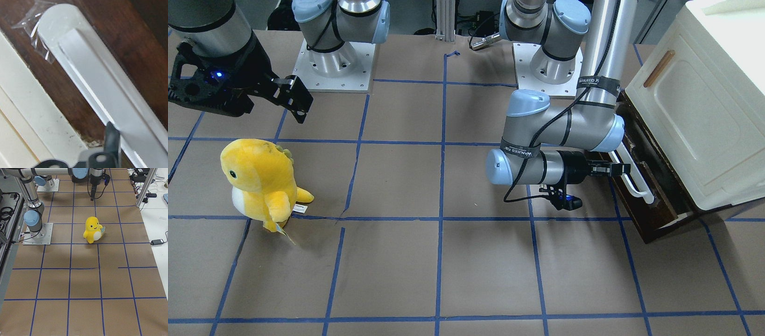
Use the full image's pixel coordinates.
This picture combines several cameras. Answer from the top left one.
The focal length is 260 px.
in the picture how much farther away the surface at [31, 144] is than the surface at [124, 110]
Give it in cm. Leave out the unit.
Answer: 10.3
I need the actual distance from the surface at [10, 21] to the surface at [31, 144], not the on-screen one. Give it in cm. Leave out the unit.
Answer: 11.0
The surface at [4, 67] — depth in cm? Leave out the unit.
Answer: 23.2
